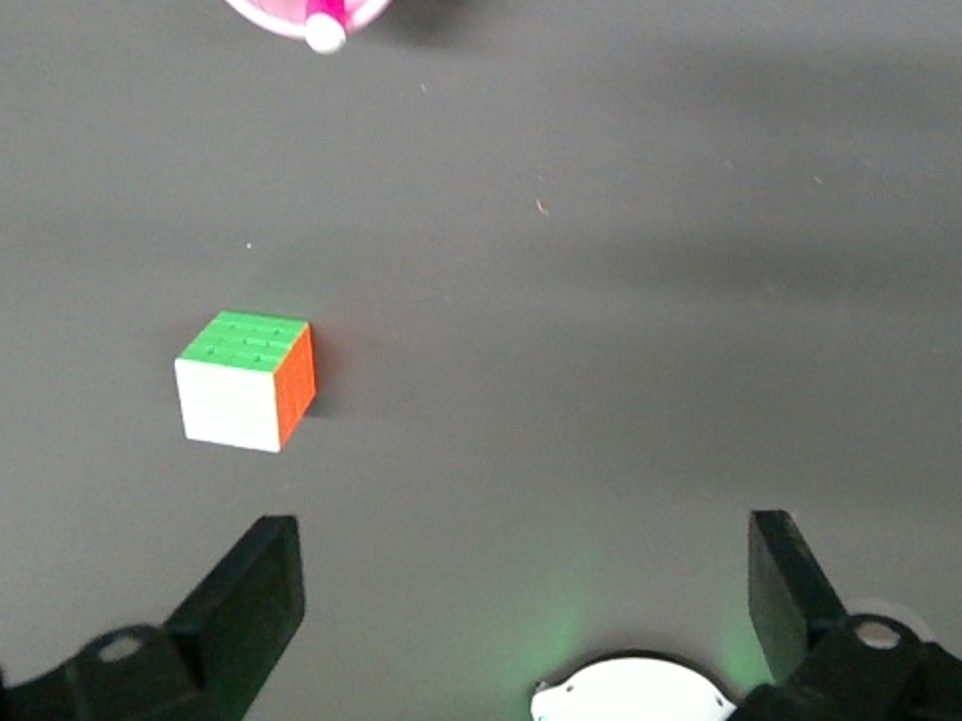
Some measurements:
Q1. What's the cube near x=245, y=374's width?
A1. 8.5 cm

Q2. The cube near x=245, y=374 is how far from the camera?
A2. 45.0 cm

